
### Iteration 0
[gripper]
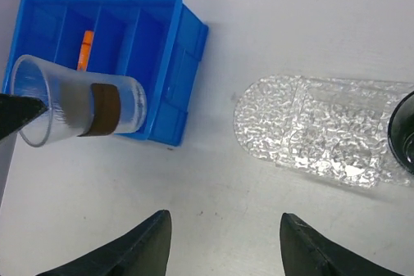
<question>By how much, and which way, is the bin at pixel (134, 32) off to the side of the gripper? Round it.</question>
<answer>14cm left</answer>

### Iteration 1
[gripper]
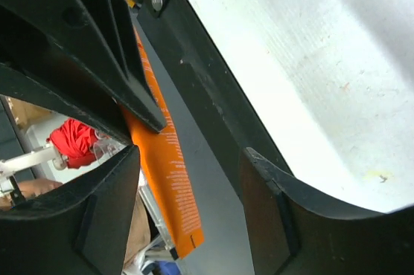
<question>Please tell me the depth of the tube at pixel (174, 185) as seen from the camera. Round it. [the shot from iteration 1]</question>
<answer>16cm</answer>
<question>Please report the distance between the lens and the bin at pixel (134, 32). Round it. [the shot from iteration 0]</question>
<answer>47cm</answer>
